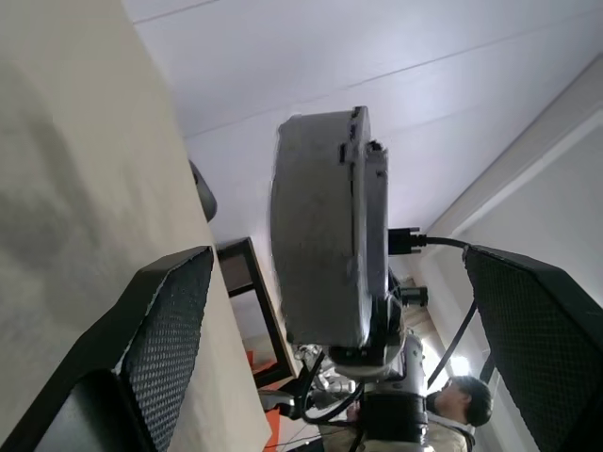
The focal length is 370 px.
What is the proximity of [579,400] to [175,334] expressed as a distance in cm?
7.5

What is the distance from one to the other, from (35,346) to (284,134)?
0.15m

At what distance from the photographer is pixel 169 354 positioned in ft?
0.24

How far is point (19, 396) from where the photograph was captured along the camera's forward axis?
150 mm

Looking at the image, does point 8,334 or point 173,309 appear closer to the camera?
point 173,309

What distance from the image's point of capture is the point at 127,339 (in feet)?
0.20

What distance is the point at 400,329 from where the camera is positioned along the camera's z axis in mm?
226

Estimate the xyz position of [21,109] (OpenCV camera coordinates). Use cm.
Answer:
(-17.5, -7.3, 22.6)

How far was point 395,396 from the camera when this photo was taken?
1.019 ft

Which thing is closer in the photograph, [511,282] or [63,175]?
[511,282]

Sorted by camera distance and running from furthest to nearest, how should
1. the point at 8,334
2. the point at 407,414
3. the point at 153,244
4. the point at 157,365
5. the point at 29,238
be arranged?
the point at 153,244 → the point at 407,414 → the point at 29,238 → the point at 8,334 → the point at 157,365

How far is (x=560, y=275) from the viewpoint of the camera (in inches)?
2.97

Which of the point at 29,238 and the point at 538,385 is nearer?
the point at 538,385

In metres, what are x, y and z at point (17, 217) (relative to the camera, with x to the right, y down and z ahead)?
(-0.148, -0.006, 0.188)

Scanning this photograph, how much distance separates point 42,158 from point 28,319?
11.3cm

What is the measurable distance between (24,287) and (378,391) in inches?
10.48

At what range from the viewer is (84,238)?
250 millimetres

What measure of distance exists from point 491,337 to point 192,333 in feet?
0.24

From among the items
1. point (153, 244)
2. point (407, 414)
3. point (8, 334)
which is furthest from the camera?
point (153, 244)

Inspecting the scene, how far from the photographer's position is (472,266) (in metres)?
0.10

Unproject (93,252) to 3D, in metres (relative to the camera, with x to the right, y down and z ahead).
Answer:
(-0.147, 0.017, 0.256)

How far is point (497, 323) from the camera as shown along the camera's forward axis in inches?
3.47

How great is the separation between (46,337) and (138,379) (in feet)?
0.50
